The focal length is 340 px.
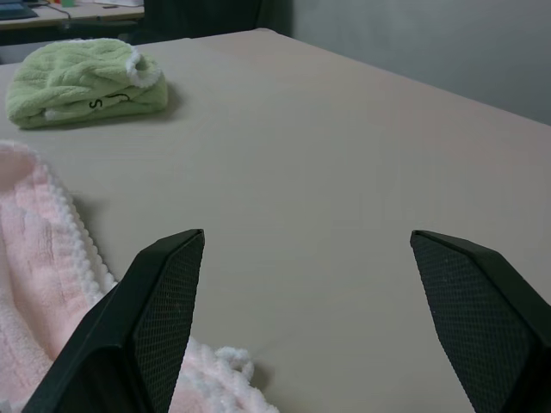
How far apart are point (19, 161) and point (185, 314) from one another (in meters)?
0.24

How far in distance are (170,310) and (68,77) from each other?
38.3cm

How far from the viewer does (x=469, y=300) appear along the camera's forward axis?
74 millimetres

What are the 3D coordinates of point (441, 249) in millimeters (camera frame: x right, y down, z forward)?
(43, 11, 86)

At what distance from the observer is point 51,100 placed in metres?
0.36

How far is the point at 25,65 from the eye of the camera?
1.244 feet

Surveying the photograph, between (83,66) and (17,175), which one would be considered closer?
(17,175)

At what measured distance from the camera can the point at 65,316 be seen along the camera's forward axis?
0.573ft

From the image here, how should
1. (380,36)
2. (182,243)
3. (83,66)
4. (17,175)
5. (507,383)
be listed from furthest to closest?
(380,36)
(83,66)
(17,175)
(182,243)
(507,383)

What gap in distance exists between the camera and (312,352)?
0.17 metres

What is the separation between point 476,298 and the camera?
0.07m

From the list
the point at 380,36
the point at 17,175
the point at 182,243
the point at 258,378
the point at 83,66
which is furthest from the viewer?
the point at 380,36

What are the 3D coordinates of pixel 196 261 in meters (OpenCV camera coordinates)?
(-0.021, 0.015, 0.096)

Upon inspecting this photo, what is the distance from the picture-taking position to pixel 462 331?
78 millimetres

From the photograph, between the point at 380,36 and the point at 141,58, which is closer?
the point at 141,58

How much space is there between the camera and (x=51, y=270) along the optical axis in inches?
7.64

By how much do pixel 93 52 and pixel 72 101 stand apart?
0.272ft

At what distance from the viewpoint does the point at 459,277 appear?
0.256ft

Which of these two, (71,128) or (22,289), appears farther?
(71,128)

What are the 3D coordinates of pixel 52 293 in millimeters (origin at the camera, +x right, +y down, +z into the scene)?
(-120, 48, 185)

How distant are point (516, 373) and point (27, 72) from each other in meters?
0.47
